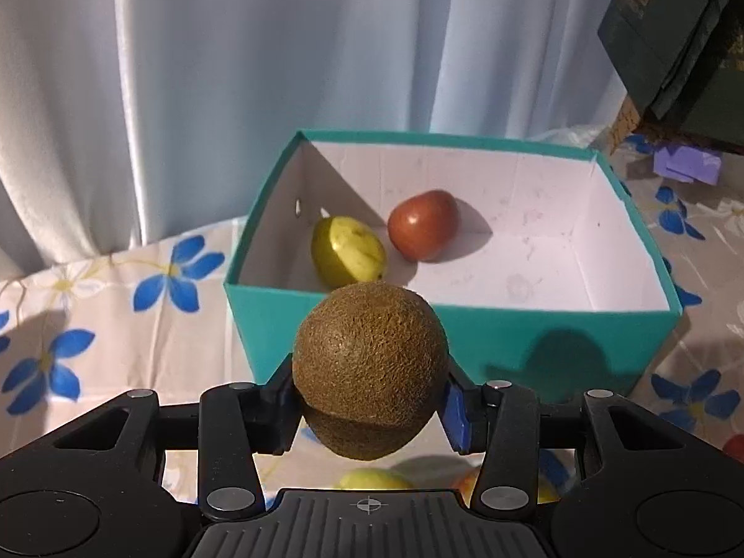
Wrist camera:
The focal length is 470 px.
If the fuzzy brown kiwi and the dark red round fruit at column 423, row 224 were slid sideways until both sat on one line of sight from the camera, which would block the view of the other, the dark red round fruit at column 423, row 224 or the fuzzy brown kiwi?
The fuzzy brown kiwi
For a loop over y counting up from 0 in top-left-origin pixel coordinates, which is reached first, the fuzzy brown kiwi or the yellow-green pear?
The yellow-green pear
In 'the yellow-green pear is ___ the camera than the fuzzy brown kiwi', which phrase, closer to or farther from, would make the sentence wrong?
Closer to
